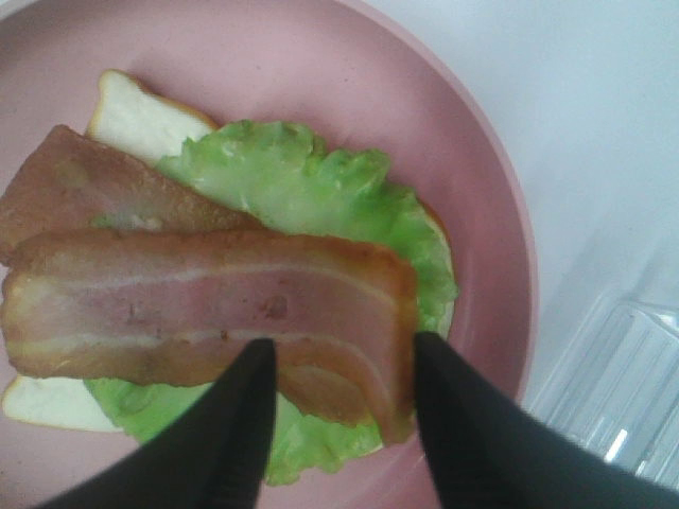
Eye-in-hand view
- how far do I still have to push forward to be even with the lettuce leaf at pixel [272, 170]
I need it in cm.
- ~5.3 cm
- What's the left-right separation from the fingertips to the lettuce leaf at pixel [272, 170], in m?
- 0.019 m to the left
